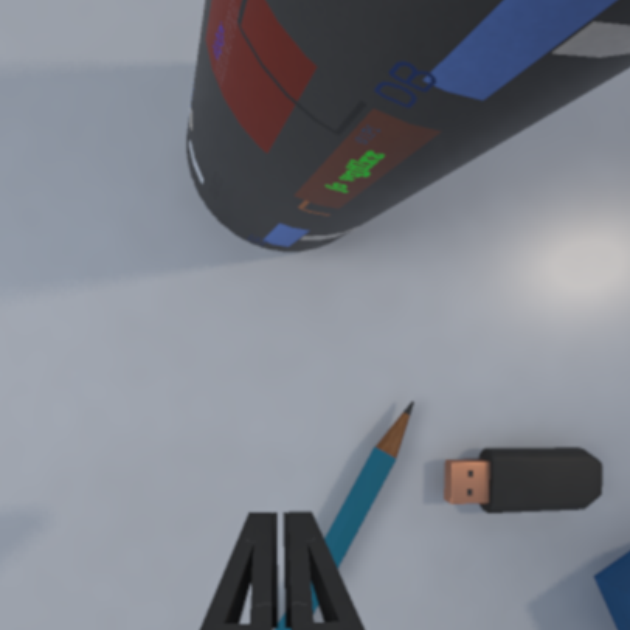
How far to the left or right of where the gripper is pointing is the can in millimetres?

13 right

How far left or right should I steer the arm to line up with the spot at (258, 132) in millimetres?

3 left

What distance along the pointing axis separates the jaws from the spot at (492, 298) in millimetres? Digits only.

81

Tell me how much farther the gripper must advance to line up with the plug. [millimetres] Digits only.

51

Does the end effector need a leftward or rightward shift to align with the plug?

right

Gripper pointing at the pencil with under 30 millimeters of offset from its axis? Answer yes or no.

no

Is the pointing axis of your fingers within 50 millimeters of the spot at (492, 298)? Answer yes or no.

no

